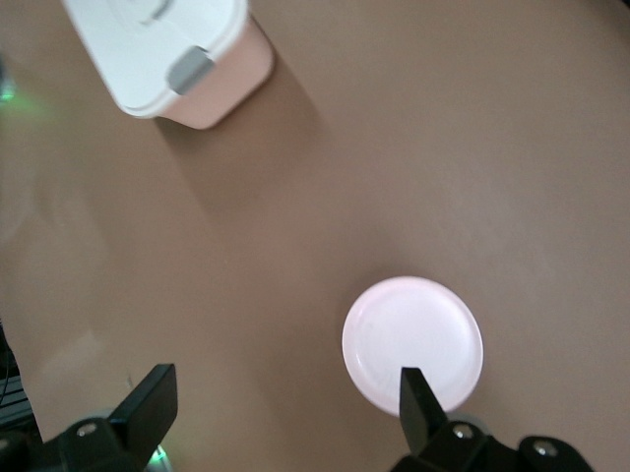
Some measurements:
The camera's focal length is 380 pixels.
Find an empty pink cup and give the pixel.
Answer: Not visible.
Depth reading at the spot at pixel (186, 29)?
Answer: 19.4 inches.
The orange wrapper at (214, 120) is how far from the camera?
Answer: Orange wrapper not found.
